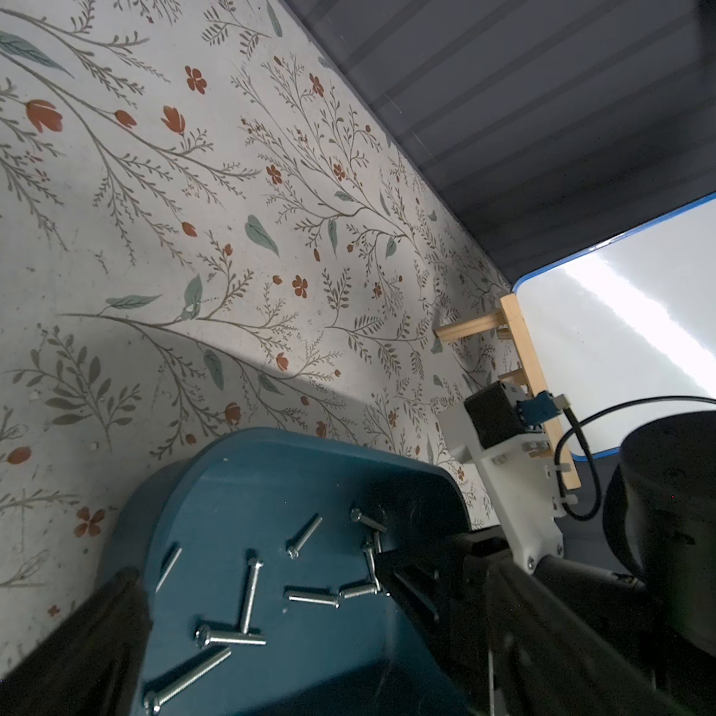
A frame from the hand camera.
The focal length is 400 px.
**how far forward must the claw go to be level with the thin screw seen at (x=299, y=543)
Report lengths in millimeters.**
107 millimeters

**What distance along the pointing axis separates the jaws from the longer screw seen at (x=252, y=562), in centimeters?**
8.4 centimeters

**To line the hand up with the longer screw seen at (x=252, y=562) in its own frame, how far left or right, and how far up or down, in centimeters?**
Left by 3.2 centimeters, then down by 10.2 centimeters

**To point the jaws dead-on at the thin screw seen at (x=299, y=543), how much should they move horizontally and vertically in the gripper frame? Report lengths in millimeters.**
Left by 7 millimeters, then down by 115 millimeters

